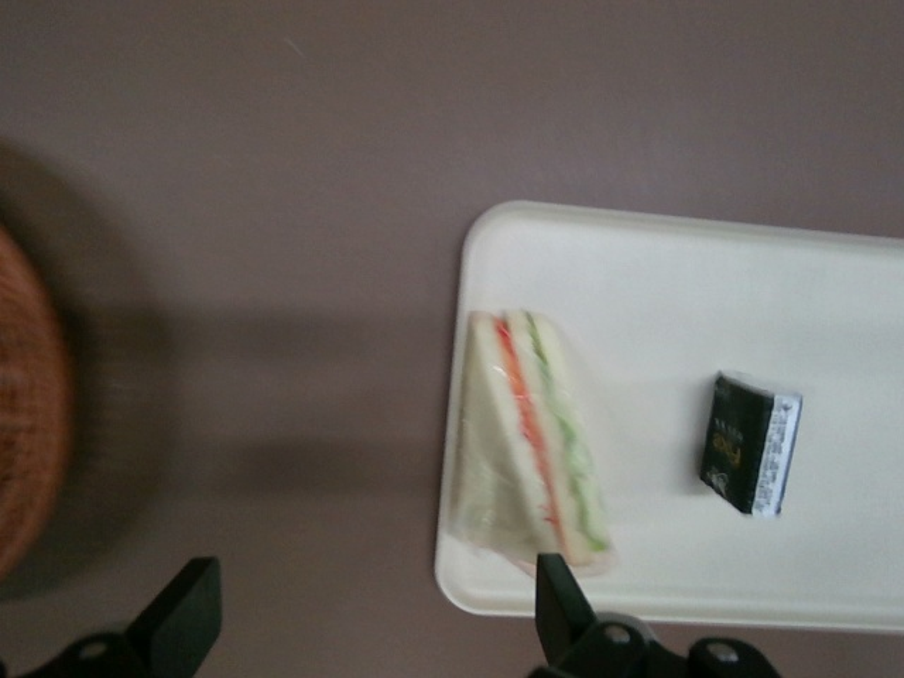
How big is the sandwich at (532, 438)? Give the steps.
True size ≈ 14.3 cm
Edge pixels: (532, 312), (532, 560)
Size in the image = 560 - 312 = 248 px
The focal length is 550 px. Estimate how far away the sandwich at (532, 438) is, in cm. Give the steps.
Depth = focal length * true size / size in the image = 550 * 14.3 / 248 = 31.7 cm
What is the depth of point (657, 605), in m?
0.378
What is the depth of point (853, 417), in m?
0.365
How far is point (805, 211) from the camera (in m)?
0.342
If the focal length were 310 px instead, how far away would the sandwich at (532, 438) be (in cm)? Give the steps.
Depth = focal length * true size / size in the image = 310 * 14.3 / 248 = 17.9 cm
